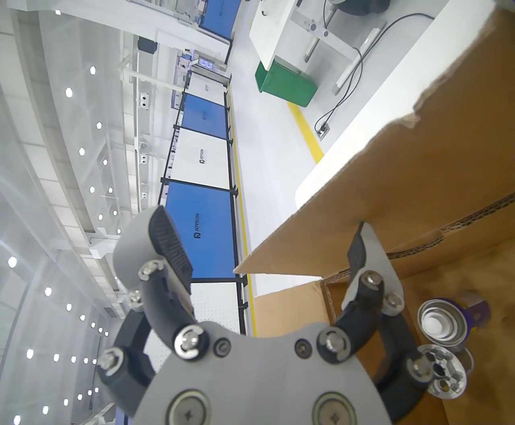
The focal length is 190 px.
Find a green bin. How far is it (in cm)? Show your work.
Location: (287, 82)
Edges: (256, 69), (311, 100)
Size in pixels = √((311 - 256)² + (100 - 69)²) = 63 px
Actual size ≈ 55.2 cm
Depth = focal length × actual size / size in pixels = 190 × 55.2 / 63 = 166.5 cm
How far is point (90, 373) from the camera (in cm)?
782.0
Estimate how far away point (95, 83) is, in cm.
633.5
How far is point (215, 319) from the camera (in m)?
2.065
